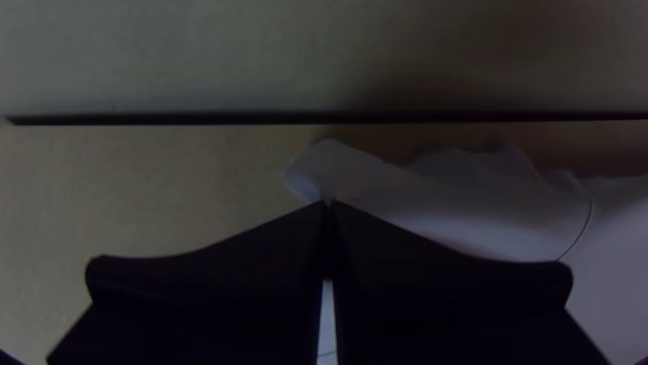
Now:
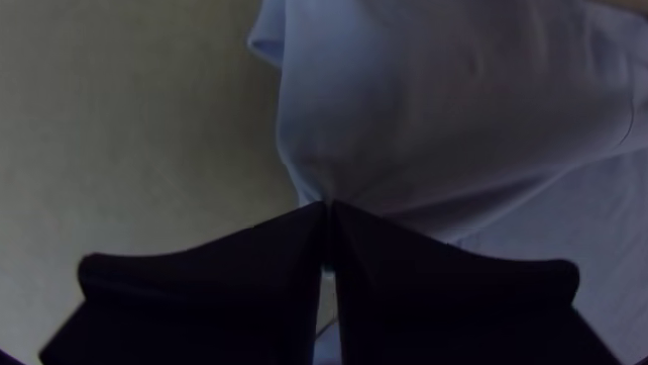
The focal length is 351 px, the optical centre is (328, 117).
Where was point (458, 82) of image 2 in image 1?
out of view
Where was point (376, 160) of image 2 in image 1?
out of view
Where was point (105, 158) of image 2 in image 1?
out of view
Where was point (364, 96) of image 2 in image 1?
out of view
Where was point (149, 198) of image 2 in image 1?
out of view
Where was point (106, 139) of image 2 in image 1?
out of view
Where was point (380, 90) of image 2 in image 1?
out of view
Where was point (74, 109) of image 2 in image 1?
out of view
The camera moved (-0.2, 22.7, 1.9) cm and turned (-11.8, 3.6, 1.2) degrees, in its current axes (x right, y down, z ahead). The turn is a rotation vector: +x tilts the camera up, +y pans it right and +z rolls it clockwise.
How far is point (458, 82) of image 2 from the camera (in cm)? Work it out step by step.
In image 1: out of view, so can't triangulate
Estimated depth: about 15.1 cm
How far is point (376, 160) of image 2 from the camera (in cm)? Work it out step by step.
In image 1: out of view, so can't triangulate
Estimated depth: about 14.0 cm
